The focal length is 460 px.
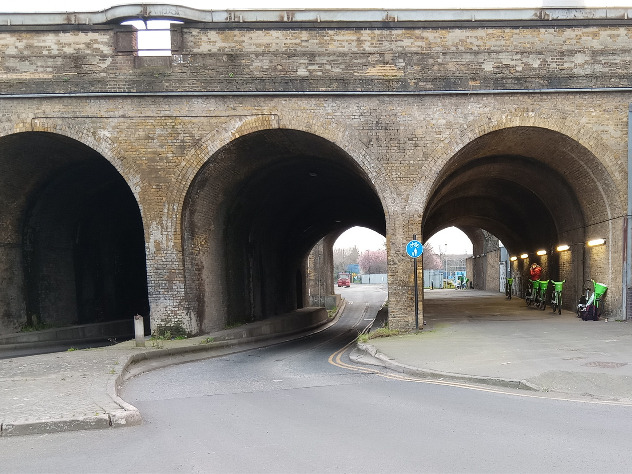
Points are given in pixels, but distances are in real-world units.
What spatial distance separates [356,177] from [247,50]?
5.91 metres

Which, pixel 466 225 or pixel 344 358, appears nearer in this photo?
pixel 344 358

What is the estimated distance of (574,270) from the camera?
1571cm

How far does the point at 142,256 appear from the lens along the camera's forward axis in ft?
69.1

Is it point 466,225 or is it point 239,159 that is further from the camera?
point 466,225

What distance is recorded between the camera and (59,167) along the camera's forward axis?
1481 cm

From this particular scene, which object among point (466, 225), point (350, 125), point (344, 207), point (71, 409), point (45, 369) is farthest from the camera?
point (466, 225)

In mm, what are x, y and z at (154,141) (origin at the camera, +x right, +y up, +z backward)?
(-4263, 2519, -12431)

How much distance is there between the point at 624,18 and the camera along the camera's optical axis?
12.1 meters

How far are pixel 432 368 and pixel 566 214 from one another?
1155 centimetres

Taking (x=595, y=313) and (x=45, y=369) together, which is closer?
(x=45, y=369)

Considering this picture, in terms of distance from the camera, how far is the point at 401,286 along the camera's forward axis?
12108 mm

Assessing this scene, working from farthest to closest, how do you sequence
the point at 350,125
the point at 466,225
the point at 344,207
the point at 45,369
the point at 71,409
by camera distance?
the point at 466,225, the point at 344,207, the point at 350,125, the point at 45,369, the point at 71,409

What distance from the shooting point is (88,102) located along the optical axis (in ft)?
40.9

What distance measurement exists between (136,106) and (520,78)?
1020 cm

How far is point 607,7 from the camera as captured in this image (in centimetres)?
1215

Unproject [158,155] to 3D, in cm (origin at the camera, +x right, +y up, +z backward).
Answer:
(-415, 216, -1241)

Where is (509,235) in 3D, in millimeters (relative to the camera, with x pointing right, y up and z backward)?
(11394, 60, -26638)

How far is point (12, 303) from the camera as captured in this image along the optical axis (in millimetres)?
14549

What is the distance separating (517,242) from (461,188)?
6.16 meters

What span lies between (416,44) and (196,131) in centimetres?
638

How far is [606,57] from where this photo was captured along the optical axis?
12.1 m

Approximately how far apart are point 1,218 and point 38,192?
135 centimetres
